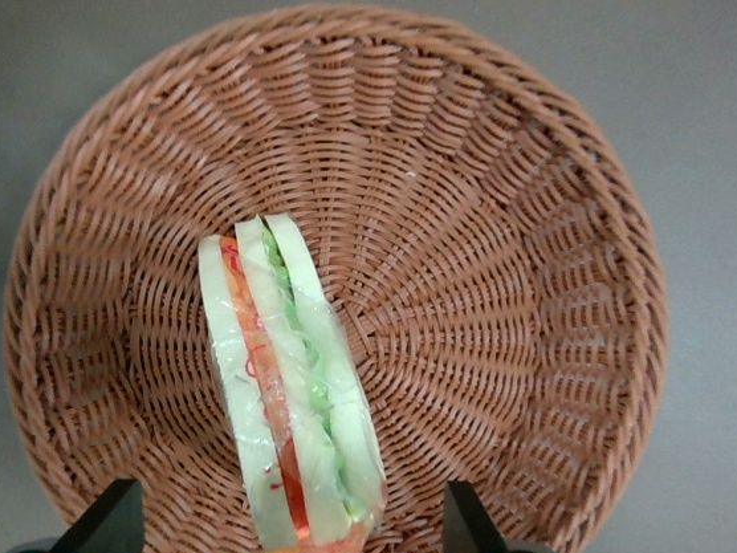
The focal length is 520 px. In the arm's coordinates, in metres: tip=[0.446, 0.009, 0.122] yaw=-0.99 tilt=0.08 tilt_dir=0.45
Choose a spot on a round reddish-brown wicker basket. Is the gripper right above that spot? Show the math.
Round reddish-brown wicker basket: at (503, 265)
Going straight down, the gripper lands at: (298, 481)
Error right in the image: about 0.100 m
Error up in the image: about 0.073 m
Image right, in the arm's axes = (cos(yaw), sin(yaw)) = (cos(-0.99), sin(-0.99)) = (0.549, -0.836)
Image up, in the arm's axes = (-sin(yaw), cos(yaw)) = (0.836, 0.549)
Move = error right * image right + error up * image up = 0.100 * (0.549, -0.836) + 0.073 * (0.836, 0.549) = (0.116, -0.044) m
Target = tip + move = (0.446, 0.009) + (0.116, -0.044) = (0.562, -0.035) m
Distance to move = sqrt(0.116^2 + (-0.044)^2) = 0.124 m
Lined up (within 0.02 m)? 0.124 >= 0.02, so no
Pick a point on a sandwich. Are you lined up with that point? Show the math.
Sandwich: at (292, 397)
Going straight down, the gripper lands at: (298, 481)
Error right in the image: about -0.002 m
Error up in the image: about 0.024 m
Image right, in the arm's axes = (cos(yaw), sin(yaw)) = (cos(-0.99), sin(-0.99)) = (0.549, -0.836)
Image up, in the arm's axes = (-sin(yaw), cos(yaw)) = (0.836, 0.549)
Move = error right * image right + error up * image up = -0.002 * (0.549, -0.836) + 0.024 * (0.836, 0.549) = (0.019, 0.015) m
Target = tip + move = (0.446, 0.009) + (0.019, 0.015) = (0.465, 0.024) m
Distance to move = sqrt(0.019^2 + 0.015^2) = 0.024 m
Lined up (within 0.02 m)? 0.024 >= 0.02, so no
